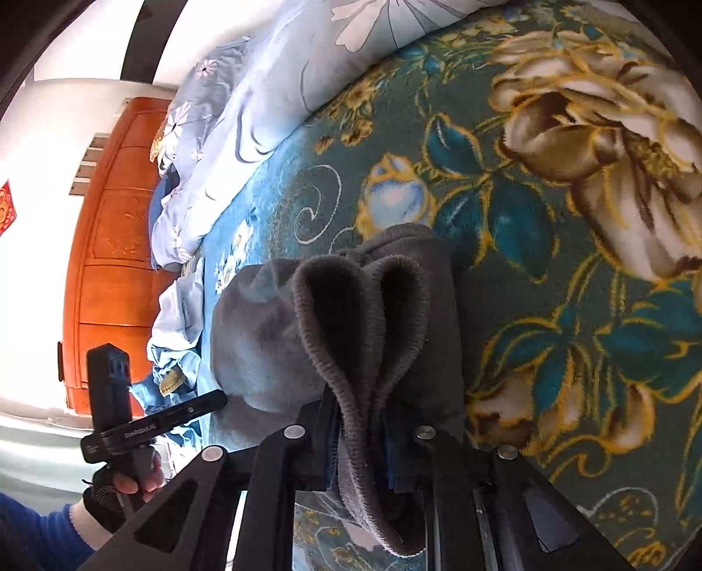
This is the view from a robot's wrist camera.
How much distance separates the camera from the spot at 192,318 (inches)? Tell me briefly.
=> The spot at 192,318 sits 23.3 in from the camera.
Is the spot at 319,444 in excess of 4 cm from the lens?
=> Yes.
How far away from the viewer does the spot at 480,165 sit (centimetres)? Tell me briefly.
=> The z-distance from the camera to the spot at 480,165 is 13.0 cm.
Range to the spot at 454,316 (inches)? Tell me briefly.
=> In this image, the depth of the spot at 454,316 is roughly 5.0 in.
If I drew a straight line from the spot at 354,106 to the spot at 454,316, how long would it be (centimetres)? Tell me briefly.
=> distance from the spot at 354,106 to the spot at 454,316 is roughly 23.5 cm
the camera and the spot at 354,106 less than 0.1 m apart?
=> No.
